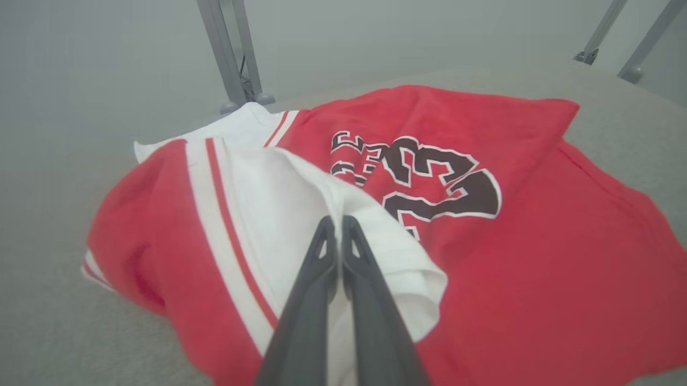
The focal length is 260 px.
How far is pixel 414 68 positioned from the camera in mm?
643

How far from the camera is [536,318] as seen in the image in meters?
0.130

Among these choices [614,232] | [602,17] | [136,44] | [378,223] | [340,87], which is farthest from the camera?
[602,17]

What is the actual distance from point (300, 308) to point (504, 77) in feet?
1.294

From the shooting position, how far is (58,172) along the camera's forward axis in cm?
22.7

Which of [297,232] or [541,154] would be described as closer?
[297,232]

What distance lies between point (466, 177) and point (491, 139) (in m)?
0.060

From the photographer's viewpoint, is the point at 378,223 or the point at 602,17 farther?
the point at 602,17

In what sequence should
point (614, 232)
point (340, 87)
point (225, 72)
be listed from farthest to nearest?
point (340, 87)
point (225, 72)
point (614, 232)

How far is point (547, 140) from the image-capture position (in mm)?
171

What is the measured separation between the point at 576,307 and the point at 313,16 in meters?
0.571

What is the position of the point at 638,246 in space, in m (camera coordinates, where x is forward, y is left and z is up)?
(0.158, -0.187, -0.027)

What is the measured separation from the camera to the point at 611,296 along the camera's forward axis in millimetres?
138

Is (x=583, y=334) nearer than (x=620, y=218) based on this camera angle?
Yes

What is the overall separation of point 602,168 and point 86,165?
44.8 centimetres

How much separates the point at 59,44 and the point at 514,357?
65.4cm

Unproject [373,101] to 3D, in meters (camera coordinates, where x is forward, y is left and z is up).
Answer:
(0.260, -0.030, 0.102)

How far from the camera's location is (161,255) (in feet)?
0.349

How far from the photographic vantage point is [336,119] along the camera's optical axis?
229mm

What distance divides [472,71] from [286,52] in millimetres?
355

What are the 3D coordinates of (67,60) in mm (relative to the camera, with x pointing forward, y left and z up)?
(393, 438, 229)

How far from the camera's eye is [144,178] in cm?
12.1

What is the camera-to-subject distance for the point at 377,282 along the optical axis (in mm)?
73
